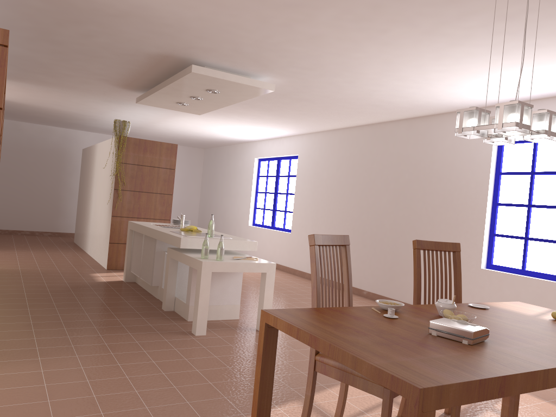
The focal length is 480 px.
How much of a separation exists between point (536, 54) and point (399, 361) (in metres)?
3.08

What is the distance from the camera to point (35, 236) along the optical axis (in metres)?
10.7

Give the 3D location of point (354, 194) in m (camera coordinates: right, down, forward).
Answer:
(1.15, -0.22, 7.25)

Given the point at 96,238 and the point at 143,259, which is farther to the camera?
the point at 96,238

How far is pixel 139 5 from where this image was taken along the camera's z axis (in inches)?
134

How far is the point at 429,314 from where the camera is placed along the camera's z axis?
2.30 m

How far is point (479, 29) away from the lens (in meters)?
3.25

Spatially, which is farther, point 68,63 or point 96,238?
point 96,238

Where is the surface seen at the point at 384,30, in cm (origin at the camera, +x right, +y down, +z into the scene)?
(76, -127, 343)

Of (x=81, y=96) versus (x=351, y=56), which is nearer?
(x=351, y=56)

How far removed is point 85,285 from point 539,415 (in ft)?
16.0

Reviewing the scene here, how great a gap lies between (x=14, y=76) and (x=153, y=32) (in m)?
3.17

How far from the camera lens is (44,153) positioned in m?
10.9

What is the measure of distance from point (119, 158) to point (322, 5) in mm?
4862

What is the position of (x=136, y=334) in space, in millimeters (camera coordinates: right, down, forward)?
(-1187, 1056, 4026)

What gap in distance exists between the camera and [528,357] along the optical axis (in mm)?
1687

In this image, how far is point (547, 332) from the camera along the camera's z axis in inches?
84.4

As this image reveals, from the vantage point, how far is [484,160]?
17.5 feet

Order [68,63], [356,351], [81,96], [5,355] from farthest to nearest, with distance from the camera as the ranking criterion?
1. [81,96]
2. [68,63]
3. [5,355]
4. [356,351]

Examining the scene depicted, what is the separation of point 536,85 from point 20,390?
4685mm

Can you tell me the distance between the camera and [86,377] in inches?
119

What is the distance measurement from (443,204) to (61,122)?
8.01 metres

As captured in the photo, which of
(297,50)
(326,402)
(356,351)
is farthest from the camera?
(297,50)
